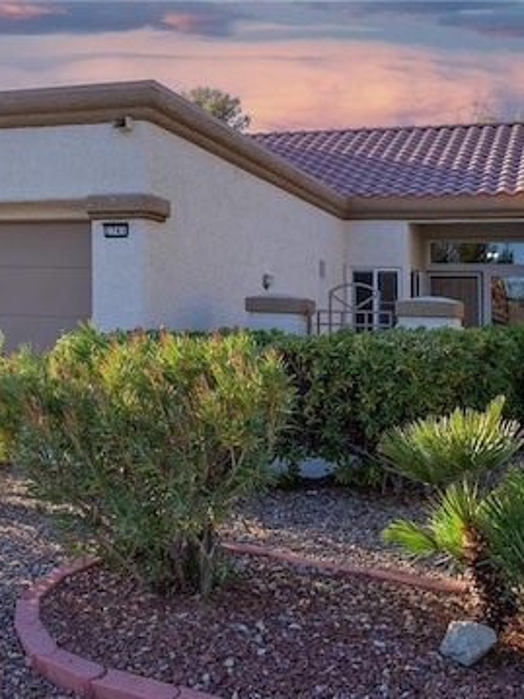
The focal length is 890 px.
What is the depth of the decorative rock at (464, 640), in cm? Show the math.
Endpoints: (447, 627), (492, 648)
True span ≈ 22.6 cm
Span in the image = √((492 − 447)² + (648 − 627)²) = 50 px
Distance from the camera = focal length × true span / span in the image = 890 × 22.6 / 50 = 402.3 cm
